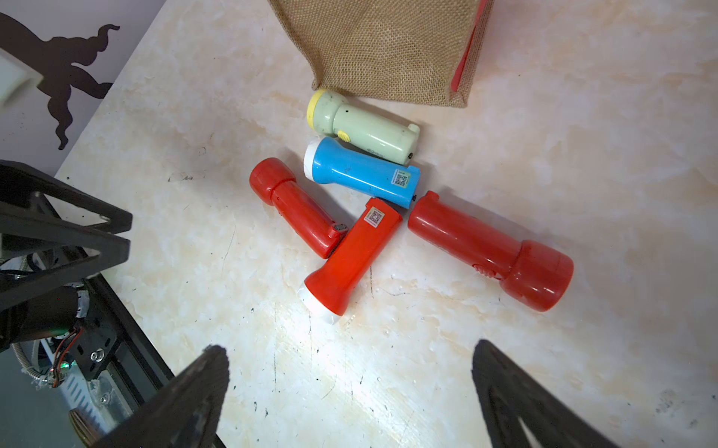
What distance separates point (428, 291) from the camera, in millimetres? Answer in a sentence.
From the viewpoint of this photo, point (428, 291) is 242 millimetres away.
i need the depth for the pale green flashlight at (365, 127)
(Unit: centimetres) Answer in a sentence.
The camera sees the pale green flashlight at (365, 127) at a depth of 25.8 centimetres.
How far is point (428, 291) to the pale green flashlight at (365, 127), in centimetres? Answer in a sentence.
The estimated distance from the pale green flashlight at (365, 127) to point (428, 291) is 16.4 centimetres.
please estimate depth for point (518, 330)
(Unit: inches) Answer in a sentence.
From the viewpoint of this photo, point (518, 330) is 8.5 inches away.
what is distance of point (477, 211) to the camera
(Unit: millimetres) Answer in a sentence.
The camera is separated from point (477, 211) by 243 millimetres.
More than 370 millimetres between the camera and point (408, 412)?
No
